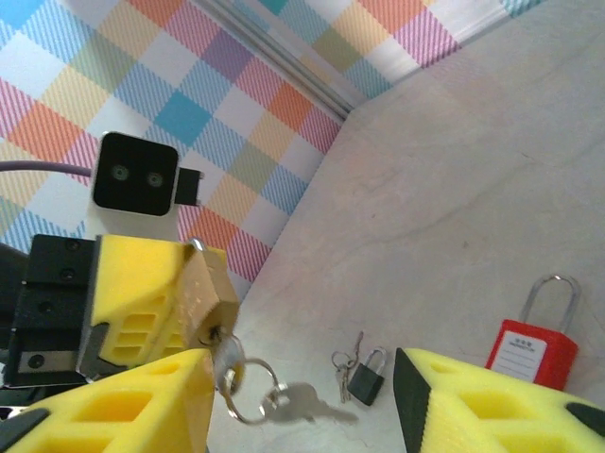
more distant of the padlock at (x=364, y=386) / the key at (x=288, y=403) = the key
the padlock at (x=364, y=386) end-to-end length = 52 mm
